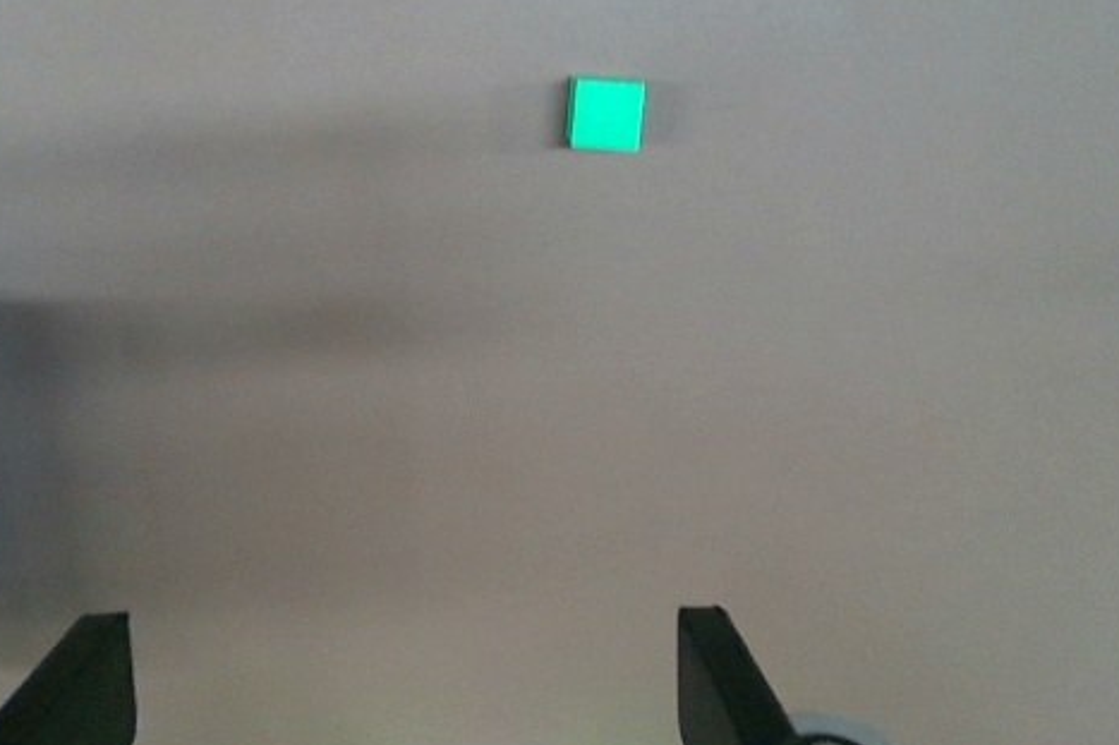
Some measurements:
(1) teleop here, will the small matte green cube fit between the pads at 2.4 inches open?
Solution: Yes
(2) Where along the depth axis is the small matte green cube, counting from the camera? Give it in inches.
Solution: About 18.9 inches from the camera.
